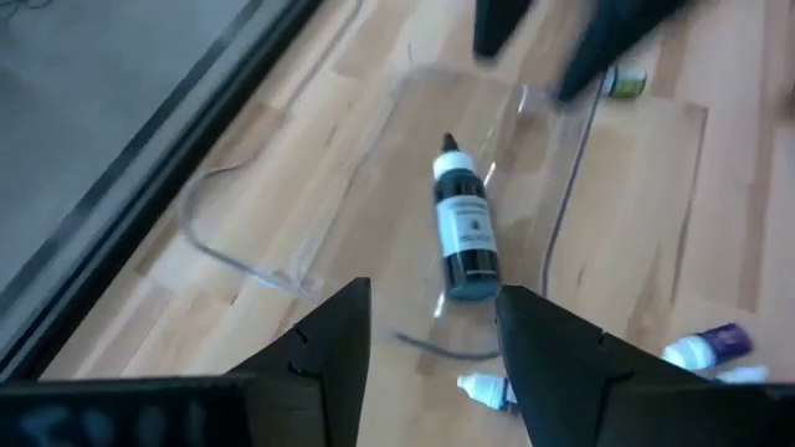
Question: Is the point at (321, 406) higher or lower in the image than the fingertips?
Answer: lower

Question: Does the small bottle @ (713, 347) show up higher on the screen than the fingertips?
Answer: nope

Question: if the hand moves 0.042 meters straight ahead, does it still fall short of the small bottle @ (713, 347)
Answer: yep

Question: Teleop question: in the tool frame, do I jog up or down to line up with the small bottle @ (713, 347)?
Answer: down

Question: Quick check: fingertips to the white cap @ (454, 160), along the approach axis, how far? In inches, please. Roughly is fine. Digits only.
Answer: 7

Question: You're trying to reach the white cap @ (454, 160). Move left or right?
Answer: right

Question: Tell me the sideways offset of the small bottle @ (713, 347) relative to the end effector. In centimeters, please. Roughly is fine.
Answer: right: 16

